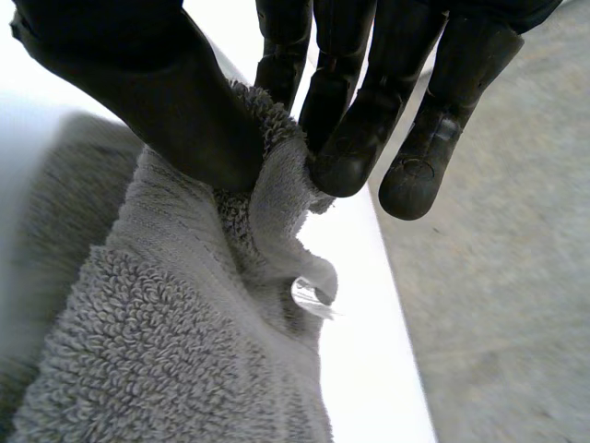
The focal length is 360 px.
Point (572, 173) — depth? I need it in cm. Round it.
~59 centimetres
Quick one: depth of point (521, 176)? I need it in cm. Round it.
~63 centimetres
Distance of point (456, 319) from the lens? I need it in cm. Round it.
~59 centimetres
